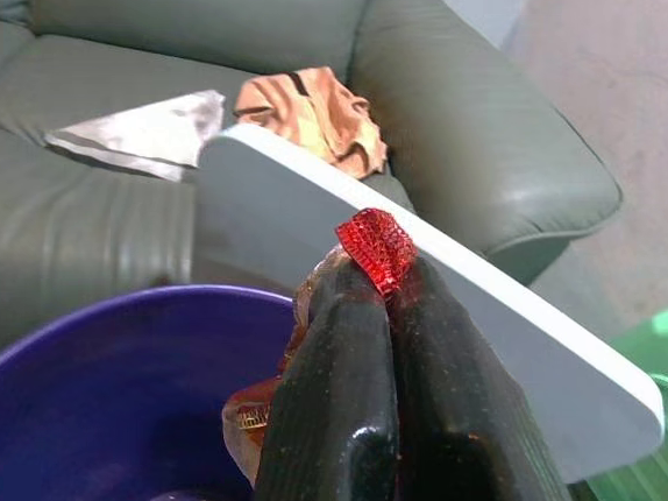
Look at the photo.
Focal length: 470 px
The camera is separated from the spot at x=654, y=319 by 51cm.
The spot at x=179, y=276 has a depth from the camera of 49cm.
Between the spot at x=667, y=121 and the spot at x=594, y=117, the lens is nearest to the spot at x=667, y=121.
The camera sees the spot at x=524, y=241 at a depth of 56cm.
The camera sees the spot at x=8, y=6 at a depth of 78cm.
